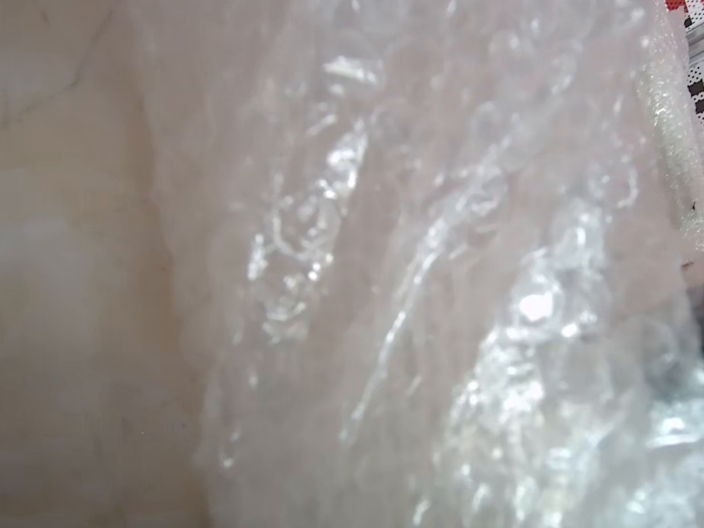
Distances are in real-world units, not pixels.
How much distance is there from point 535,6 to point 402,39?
0.017 m

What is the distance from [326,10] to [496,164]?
2.6 cm

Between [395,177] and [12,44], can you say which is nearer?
[395,177]

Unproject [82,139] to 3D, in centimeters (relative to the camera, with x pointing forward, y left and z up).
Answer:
(10.1, 5.1, 2.2)

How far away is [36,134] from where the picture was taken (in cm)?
9.7

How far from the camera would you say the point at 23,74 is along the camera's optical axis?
9.8cm

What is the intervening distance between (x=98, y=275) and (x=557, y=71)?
0.089 metres

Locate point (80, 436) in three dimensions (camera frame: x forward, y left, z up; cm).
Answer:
(8.7, 4.7, -3.0)

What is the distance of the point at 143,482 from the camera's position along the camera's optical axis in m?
0.090

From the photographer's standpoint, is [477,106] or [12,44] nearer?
[477,106]

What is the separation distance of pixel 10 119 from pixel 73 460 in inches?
2.30

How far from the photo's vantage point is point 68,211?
0.096 meters

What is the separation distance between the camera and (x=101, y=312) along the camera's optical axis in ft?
0.309

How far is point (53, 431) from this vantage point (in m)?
0.085

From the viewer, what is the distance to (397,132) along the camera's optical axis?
52mm

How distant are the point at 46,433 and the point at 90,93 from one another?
6.3cm

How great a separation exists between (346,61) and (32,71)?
7.4 centimetres

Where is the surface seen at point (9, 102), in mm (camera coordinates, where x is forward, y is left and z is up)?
(96, 59, 26)

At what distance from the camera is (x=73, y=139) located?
0.100m

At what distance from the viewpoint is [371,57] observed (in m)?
0.053

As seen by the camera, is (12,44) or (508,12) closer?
(508,12)
